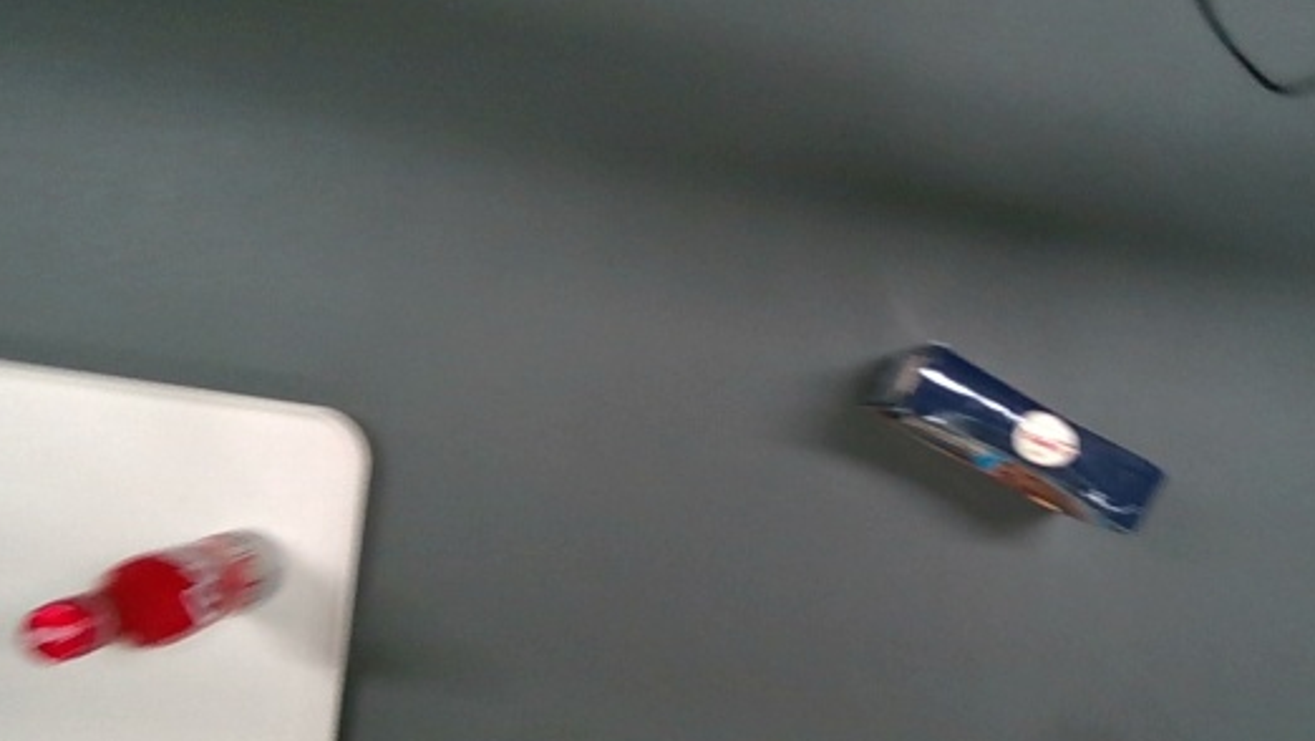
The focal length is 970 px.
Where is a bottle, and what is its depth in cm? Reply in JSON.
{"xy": [152, 601], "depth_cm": 49.7}
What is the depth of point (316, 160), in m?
0.615
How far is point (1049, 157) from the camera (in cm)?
65.8
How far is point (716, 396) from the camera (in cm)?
64.8
